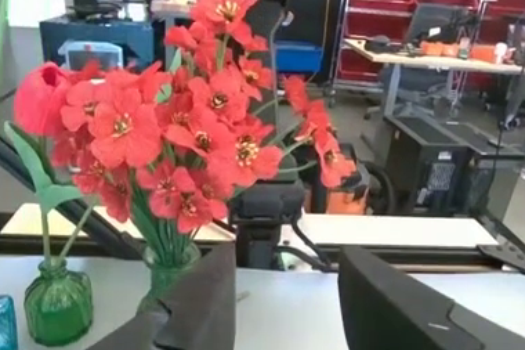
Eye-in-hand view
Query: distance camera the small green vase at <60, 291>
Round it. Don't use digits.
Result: seventeen inches
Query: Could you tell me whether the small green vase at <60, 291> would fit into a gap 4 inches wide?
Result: yep
